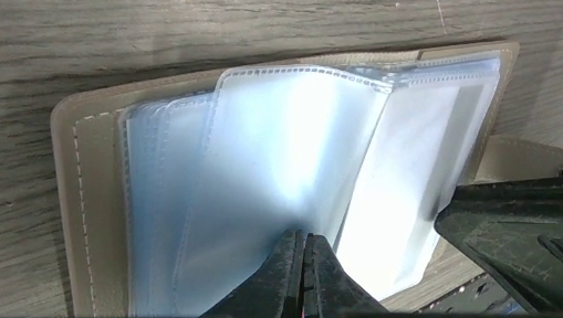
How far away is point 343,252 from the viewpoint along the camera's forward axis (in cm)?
16.4

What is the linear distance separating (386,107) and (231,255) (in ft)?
0.205

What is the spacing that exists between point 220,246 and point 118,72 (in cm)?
5.4

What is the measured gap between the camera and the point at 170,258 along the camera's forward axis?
0.404ft

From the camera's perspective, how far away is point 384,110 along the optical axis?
0.142 metres

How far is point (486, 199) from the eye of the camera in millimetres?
170

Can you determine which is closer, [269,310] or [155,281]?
[269,310]

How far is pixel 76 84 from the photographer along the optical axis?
0.094 meters

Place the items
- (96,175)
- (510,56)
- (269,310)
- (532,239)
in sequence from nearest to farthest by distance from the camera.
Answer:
(269,310) → (96,175) → (532,239) → (510,56)

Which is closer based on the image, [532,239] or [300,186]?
[300,186]

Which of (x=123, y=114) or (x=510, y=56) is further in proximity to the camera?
(x=510, y=56)

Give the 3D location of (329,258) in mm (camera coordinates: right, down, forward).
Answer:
(11, 24, 113)

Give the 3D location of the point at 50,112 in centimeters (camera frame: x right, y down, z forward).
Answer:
(-4.4, -0.9, 9.4)

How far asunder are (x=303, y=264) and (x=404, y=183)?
0.216 ft

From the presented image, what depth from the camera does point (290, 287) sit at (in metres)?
0.095

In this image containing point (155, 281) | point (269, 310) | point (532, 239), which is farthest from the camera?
point (532, 239)

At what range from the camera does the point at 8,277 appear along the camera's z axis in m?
0.104

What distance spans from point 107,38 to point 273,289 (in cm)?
5.8

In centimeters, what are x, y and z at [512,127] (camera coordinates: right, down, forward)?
(10.3, -1.4, 20.8)

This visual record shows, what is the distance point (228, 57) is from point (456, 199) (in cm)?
10.9

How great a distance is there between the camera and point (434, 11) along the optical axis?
14.3cm

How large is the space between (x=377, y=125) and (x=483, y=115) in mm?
55

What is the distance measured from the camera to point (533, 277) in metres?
0.165
